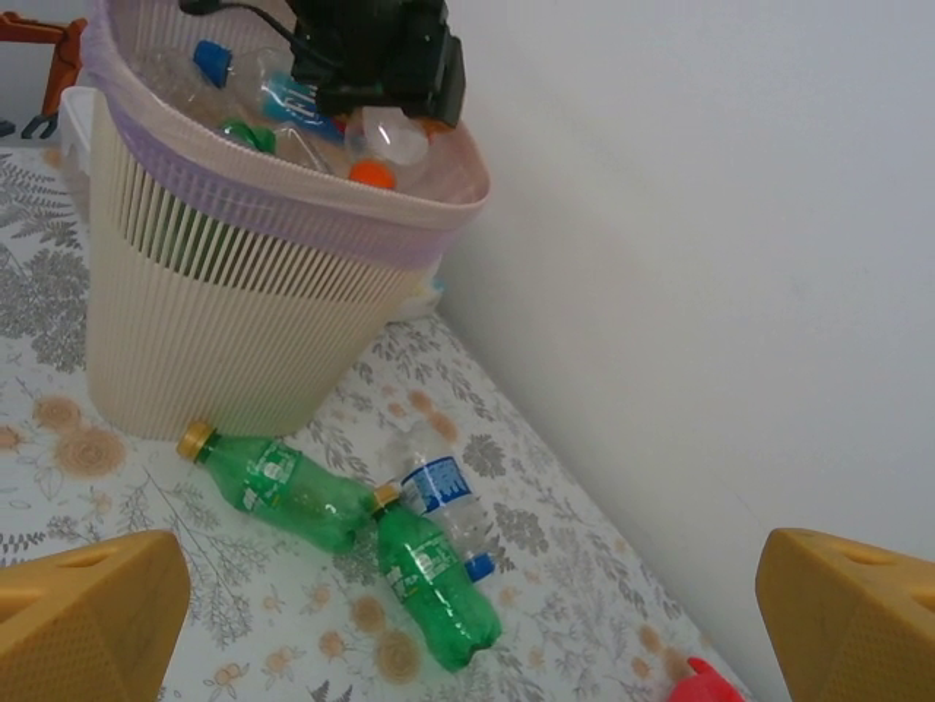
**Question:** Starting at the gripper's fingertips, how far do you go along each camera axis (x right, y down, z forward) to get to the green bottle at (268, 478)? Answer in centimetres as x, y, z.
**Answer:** (-15.6, 6.6, 35.1)

